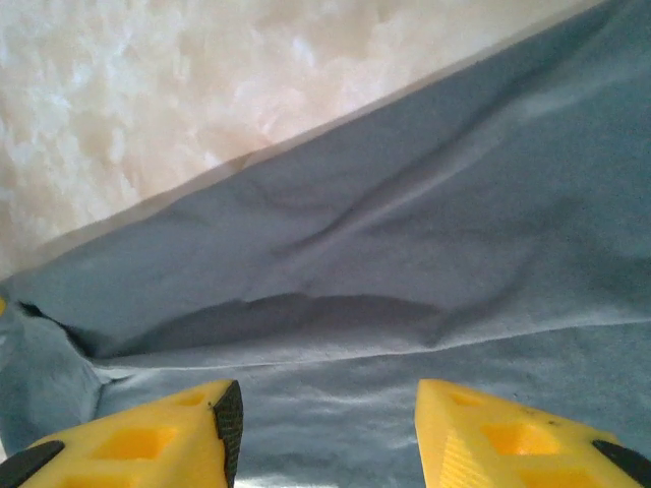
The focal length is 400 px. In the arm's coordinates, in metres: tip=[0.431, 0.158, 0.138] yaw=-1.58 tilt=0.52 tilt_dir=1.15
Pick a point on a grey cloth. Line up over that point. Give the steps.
Grey cloth: pixel (458, 236)
Spot straight below the gripper: (441, 264)
Error right in the picture: about 0.007 m
Error up in the picture: about 0.015 m
Picture right, in the arm's axes = (cos(yaw), sin(yaw)) = (cos(-1.58), sin(-1.58)) = (-0.009, -1.000)
Picture up, in the arm's axes = (-sin(yaw), cos(yaw)) = (1.000, -0.009)
Move = error right * picture right + error up * picture up = 0.007 * (-0.009, -1.000) + 0.015 * (1.000, -0.009) = (0.015, -0.007) m
Target = tip + move = (0.431, 0.158) + (0.015, -0.007) = (0.446, 0.151) m
Distance to move = sqrt(0.015^2 + (-0.007)^2) = 0.017 m
Already lined up (within 0.02 m)? 0.017 < 0.02, so yes
